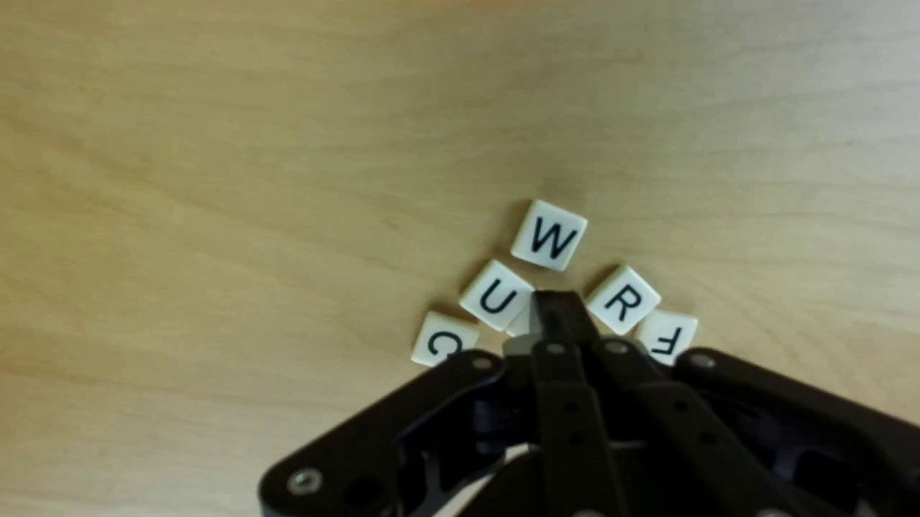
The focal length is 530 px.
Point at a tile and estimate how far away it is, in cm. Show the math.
Pixel: (550, 232)
Edges: (538, 265), (561, 208)
Span in pixels = sqrt((561 - 538)**2 + (265 - 208)**2) = 61 px
Real span ~ 1.9 cm
Distance = focal length * real span / span in pixels = 530 * 1.9 / 61 = 16.5 cm
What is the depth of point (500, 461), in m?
0.12
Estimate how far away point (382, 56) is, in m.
0.14
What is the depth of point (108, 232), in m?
0.16
